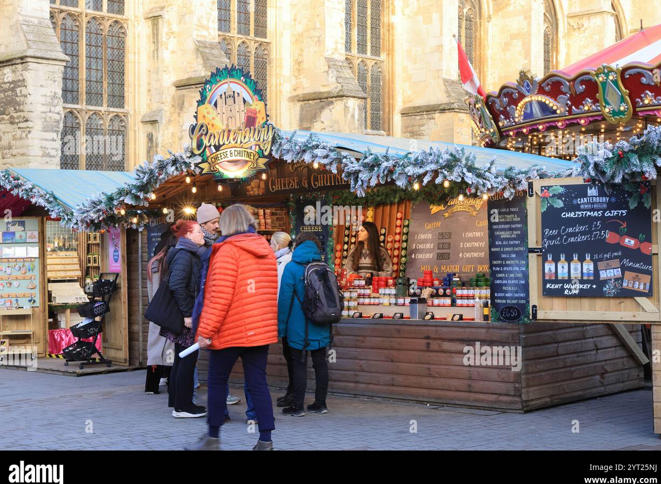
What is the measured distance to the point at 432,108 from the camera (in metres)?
26.4

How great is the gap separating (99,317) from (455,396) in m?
6.00

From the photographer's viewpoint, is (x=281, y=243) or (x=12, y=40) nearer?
(x=281, y=243)

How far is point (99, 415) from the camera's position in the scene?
8.82 meters

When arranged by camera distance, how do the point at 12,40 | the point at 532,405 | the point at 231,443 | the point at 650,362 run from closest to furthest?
the point at 231,443 < the point at 532,405 < the point at 650,362 < the point at 12,40

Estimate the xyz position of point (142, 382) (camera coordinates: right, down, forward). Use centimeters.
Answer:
(-221, 166, 1130)

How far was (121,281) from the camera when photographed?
12593 mm

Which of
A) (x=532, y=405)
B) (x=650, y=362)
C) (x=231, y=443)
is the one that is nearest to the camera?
(x=231, y=443)

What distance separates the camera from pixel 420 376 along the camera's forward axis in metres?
9.31

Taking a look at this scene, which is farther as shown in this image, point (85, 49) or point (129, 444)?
point (85, 49)

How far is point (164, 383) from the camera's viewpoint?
35.6 feet

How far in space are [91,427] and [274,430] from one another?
1538 millimetres

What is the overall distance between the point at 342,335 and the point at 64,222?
14.3 ft

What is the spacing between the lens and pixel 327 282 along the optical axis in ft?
27.9

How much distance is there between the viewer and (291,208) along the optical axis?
11.5 m

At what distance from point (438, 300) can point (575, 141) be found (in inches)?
192

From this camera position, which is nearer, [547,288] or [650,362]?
[547,288]

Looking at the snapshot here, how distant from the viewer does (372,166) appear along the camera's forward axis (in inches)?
368

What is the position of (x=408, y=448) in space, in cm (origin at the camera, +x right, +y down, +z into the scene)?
(58, 153, 711)

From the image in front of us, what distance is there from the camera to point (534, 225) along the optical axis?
27.2ft

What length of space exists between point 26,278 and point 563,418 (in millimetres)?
8281

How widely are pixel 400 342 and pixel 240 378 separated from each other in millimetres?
2305

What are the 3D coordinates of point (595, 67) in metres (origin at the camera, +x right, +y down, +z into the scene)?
(2.96, -1.95, 10.71)
